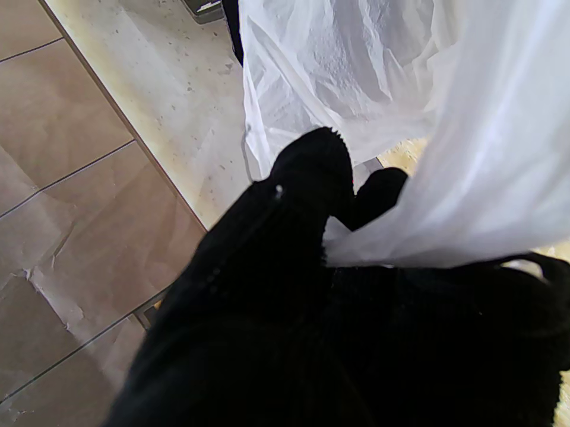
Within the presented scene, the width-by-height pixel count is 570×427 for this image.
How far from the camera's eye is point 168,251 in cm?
53.8

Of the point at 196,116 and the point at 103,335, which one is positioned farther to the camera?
the point at 196,116

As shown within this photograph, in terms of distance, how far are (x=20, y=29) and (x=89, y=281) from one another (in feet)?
1.44

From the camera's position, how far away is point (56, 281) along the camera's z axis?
1.675ft

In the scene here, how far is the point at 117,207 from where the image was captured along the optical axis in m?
0.54

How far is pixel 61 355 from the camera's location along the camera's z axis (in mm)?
496

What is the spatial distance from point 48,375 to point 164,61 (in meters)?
0.52

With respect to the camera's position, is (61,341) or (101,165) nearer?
(61,341)

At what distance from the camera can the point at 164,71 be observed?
596 mm

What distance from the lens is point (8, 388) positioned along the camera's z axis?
477 millimetres

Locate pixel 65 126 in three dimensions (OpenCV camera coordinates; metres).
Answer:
(-0.348, -0.140, 0.559)

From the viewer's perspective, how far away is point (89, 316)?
0.51m

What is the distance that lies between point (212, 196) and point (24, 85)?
0.34 m

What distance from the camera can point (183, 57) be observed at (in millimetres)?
605

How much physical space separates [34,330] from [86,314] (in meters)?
0.07

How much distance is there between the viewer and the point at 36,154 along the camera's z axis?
546 mm

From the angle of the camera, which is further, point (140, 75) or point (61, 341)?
point (140, 75)

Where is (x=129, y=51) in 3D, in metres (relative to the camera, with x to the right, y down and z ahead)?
(-0.267, -0.282, 0.598)

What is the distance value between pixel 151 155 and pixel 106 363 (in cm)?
32.6

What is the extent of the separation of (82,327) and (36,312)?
65mm

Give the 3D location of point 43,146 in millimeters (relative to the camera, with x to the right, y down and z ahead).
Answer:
(-376, -104, 549)
